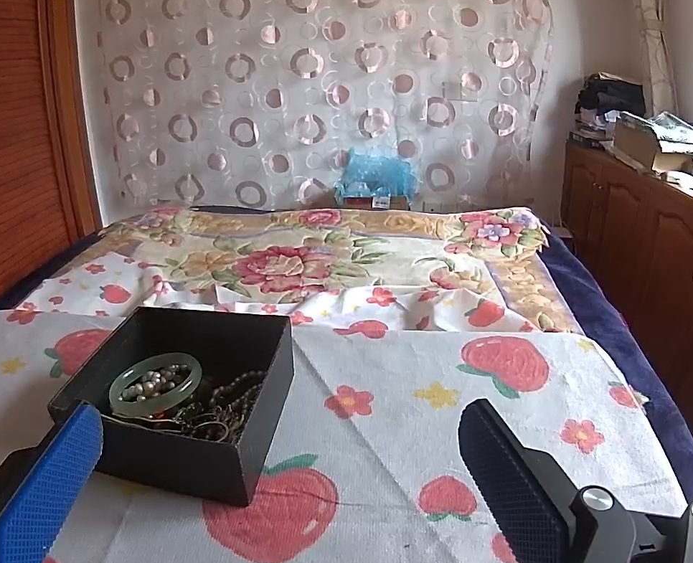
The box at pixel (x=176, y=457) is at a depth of 0.21m.
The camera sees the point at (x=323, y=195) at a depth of 2.17m.
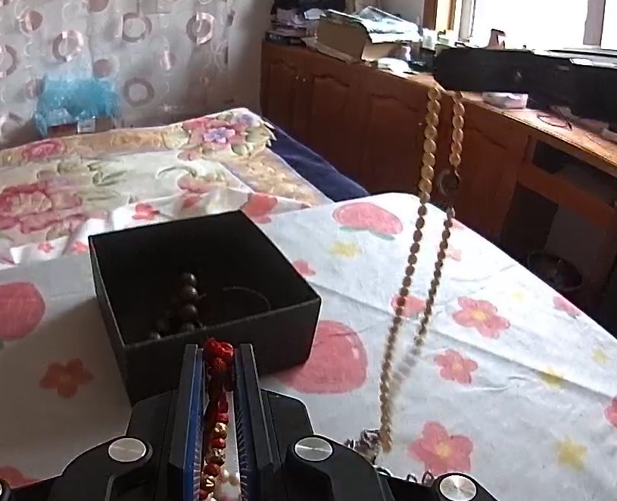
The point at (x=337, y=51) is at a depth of 1.89m.
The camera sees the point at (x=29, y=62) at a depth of 1.65m.
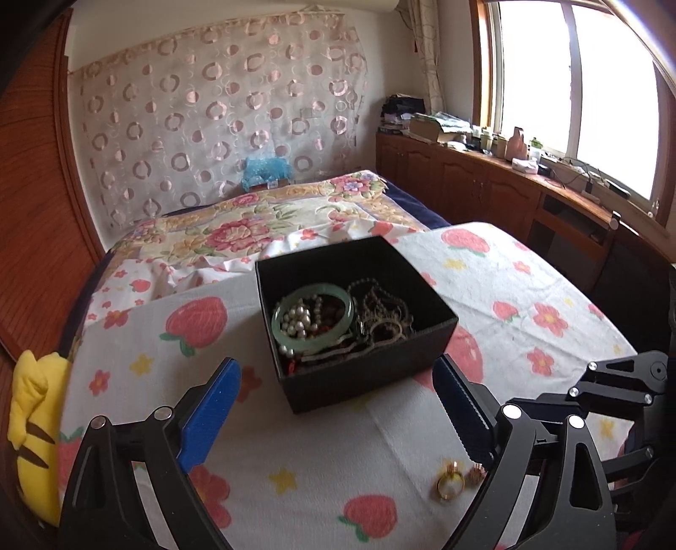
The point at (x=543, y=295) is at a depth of 0.26m.
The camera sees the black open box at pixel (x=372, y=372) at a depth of 0.17m.
